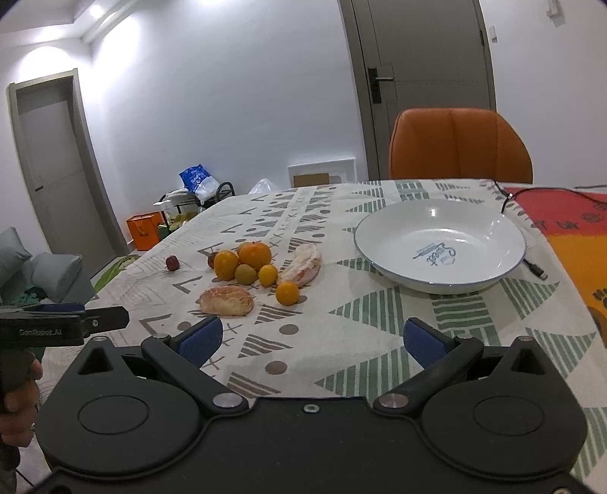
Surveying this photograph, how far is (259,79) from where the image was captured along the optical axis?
1618 millimetres

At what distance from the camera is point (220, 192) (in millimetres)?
1985

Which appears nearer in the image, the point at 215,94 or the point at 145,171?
the point at 215,94

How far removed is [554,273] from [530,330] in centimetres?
10.0

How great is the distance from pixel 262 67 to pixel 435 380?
1.99 m

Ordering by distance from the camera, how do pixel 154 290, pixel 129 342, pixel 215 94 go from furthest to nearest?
pixel 215 94 > pixel 154 290 > pixel 129 342

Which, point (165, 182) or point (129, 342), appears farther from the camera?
point (165, 182)

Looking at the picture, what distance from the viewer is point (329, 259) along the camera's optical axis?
36.3 cm

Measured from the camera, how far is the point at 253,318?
28.8 cm

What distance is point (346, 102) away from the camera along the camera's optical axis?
5.195ft

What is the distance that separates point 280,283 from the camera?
323 millimetres

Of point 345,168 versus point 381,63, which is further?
point 345,168

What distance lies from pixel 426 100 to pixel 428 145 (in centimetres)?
97.9

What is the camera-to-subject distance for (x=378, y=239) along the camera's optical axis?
34.9 cm

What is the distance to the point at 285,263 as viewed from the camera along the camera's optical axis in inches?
14.95

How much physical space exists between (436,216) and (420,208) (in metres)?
0.03

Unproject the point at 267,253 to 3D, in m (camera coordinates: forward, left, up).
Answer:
(0.366, 0.058, -0.003)

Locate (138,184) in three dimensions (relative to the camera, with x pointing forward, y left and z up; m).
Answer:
(2.259, 1.632, 0.622)

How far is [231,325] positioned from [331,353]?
4.54 inches

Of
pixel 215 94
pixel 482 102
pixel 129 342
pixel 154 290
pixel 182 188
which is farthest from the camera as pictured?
pixel 182 188

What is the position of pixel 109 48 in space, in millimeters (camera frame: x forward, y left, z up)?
(1597, 1891, 1885)

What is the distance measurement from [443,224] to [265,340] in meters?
0.28

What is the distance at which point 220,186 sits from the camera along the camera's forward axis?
6.254 feet
